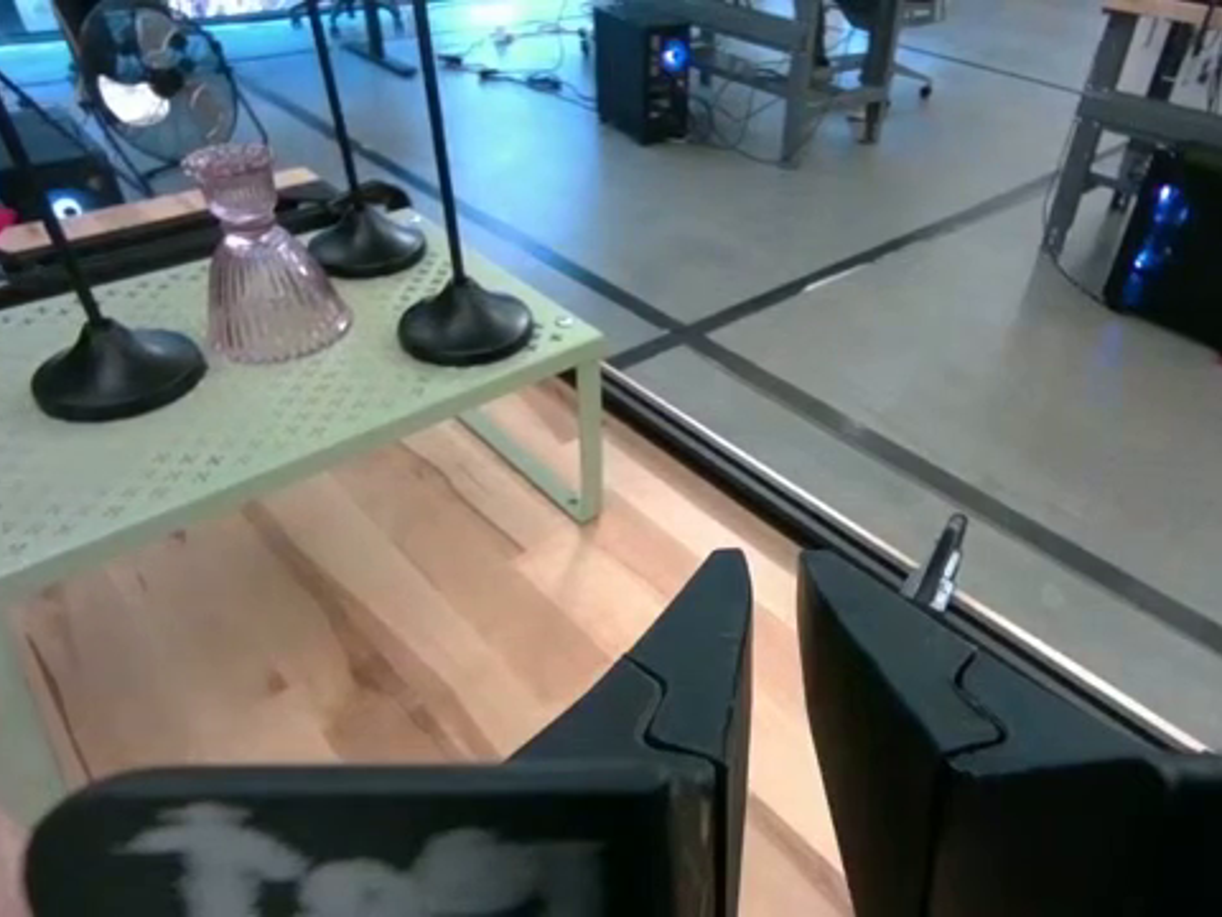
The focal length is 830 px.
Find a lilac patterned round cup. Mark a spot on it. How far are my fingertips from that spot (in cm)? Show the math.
Where the fingertips would meet: at (790, 596), depth ≈ 10.9 cm
Lilac patterned round cup: at (276, 309), depth ≈ 39.8 cm
Forward = object depth − fingertip depth = 39.8 − 10.9 = 28.9 cm
Right of the fingertips ≈ -22.0 cm
Down from the fingertips ≈ -8.9 cm
Distance = √(forward² + right² + down²) = √(28.9² + (-22.0)² + (-8.9)²) = 37.4 cm
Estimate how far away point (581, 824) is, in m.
0.033
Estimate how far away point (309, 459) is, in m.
0.349
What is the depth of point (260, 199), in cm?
38.2
